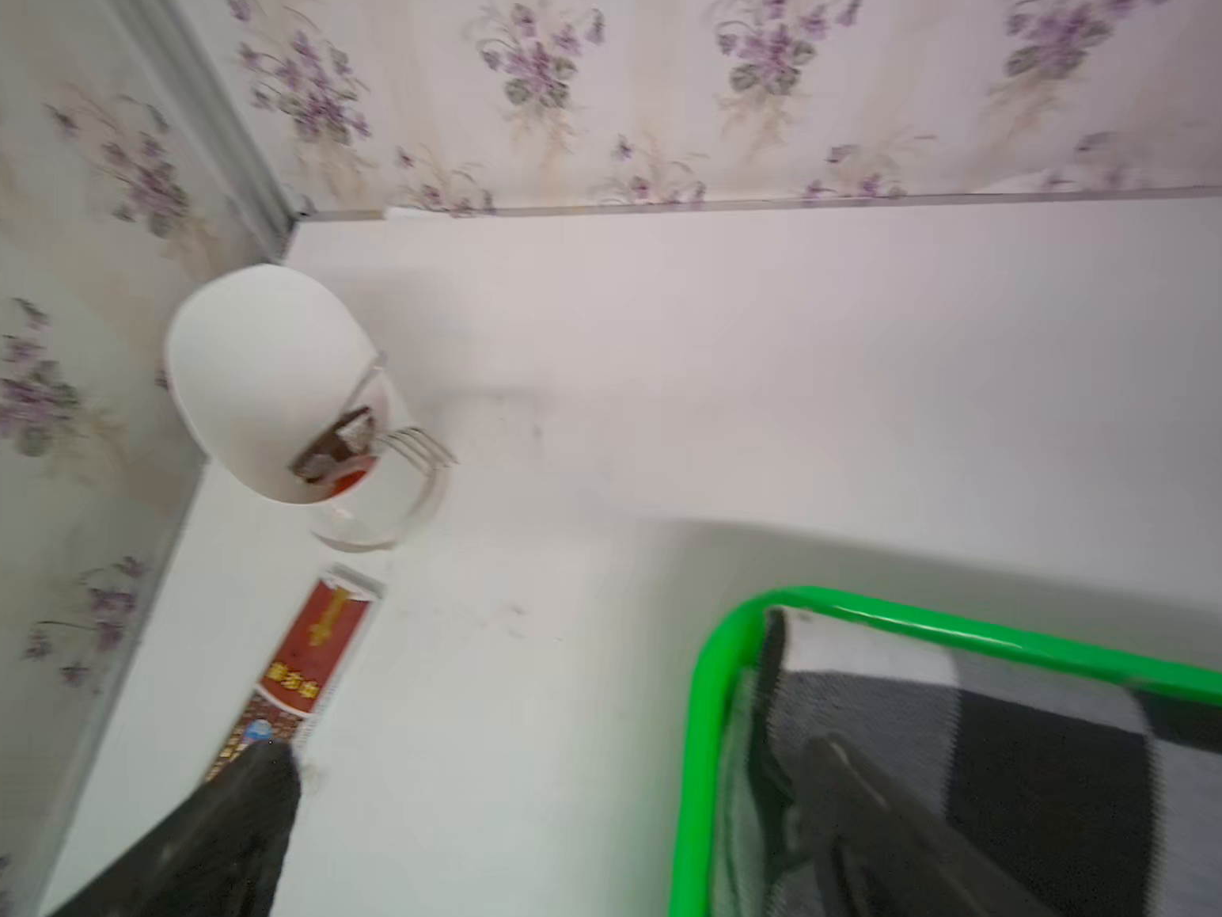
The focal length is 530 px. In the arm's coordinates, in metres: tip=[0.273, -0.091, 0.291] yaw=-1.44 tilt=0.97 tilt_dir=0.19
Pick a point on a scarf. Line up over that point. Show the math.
Scarf: pixel (1033, 771)
Going straight down, the gripper lands at: (595, 768)
Offset right in the picture ≈ 0.188 m
Offset up in the picture ≈ -0.004 m
Picture right, in the arm's axes = (cos(yaw), sin(yaw)) = (cos(-1.44), sin(-1.44)) = (0.130, -0.991)
Picture up, in the arm's axes = (-sin(yaw), cos(yaw)) = (0.991, 0.130)
Move = offset right × picture right + offset up × picture up = 0.188 × (0.130, -0.991) + (-0.004) × (0.991, 0.130) = (0.020, -0.187) m
Goal = tip + move = (0.273, -0.091) + (0.020, -0.187) = (0.293, -0.278) m
Distance to move = √(0.020² + (-0.187)²) = 0.188 m
Lined up before moving (within 0.02 m)? 0.188 ≥ 0.02, so no
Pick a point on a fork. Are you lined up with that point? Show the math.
Fork: pixel (415, 444)
Going straight down, the gripper lands at: (595, 768)
Offset right in the picture ≈ -0.116 m
Offset up in the picture ≈ 0.187 m
Picture right, in the arm's axes = (cos(yaw), sin(yaw)) = (cos(-1.44), sin(-1.44)) = (0.130, -0.991)
Picture up, in the arm's axes = (-sin(yaw), cos(yaw)) = (0.991, 0.130)
Move = offset right × picture right + offset up × picture up = -0.116 × (0.130, -0.991) + 0.187 × (0.991, 0.130) = (0.170, 0.139) m
Goal = tip + move = (0.273, -0.091) + (0.170, 0.139) = (0.443, 0.048) m
Distance to move = √(0.170² + 0.139²) = 0.220 m
Lined up (within 0.02 m)? 0.220 ≥ 0.02, so no
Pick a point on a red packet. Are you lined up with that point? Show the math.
Red packet: pixel (313, 657)
Going straight down, the gripper lands at: (595, 768)
Offset right in the picture ≈ -0.201 m
Offset up in the picture ≈ 0.067 m
Picture right, in the arm's axes = (cos(yaw), sin(yaw)) = (cos(-1.44), sin(-1.44)) = (0.130, -0.991)
Picture up, in the arm's axes = (-sin(yaw), cos(yaw)) = (0.991, 0.130)
Move = offset right × picture right + offset up × picture up = -0.201 × (0.130, -0.991) + 0.067 × (0.991, 0.130) = (0.040, 0.208) m
Goal = tip + move = (0.273, -0.091) + (0.040, 0.208) = (0.313, 0.117) m
Distance to move = √(0.040² + 0.208²) = 0.212 m
Lined up (within 0.02 m)? 0.212 ≥ 0.02, so no
